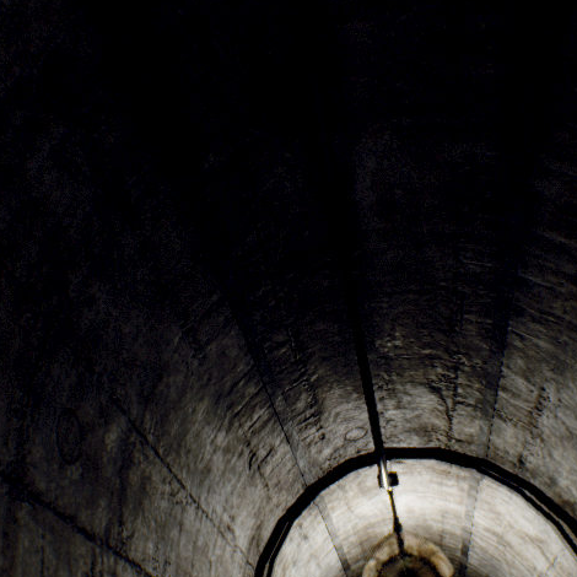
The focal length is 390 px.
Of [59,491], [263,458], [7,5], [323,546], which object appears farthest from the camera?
[323,546]

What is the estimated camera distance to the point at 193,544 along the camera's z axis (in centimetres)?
137

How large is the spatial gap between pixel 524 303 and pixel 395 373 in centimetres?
56

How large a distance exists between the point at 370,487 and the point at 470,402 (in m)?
0.95

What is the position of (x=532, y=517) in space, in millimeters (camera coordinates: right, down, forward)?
(1262, 1192, 1908)

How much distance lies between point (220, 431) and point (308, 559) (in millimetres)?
1515

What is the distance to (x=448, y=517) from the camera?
236 cm

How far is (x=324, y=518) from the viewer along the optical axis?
86.2 inches

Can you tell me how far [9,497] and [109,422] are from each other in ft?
0.92

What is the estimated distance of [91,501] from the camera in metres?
0.97

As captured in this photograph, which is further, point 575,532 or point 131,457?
point 575,532

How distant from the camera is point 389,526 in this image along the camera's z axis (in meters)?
2.52

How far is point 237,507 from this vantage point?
160 centimetres

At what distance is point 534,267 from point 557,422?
0.71 m

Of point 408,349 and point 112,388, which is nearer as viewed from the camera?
point 112,388

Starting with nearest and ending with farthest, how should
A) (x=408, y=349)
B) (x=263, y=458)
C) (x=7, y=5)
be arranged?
(x=7, y=5) → (x=408, y=349) → (x=263, y=458)

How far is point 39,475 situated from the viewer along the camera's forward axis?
2.80 feet

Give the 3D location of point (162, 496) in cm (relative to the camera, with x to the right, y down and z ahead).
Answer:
(-41, 68, 123)

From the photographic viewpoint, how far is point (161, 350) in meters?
1.15

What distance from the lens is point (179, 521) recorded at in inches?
51.4

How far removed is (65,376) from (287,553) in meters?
1.81

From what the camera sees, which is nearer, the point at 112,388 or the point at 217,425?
the point at 112,388

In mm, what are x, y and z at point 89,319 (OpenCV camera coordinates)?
(-490, 83, 977)
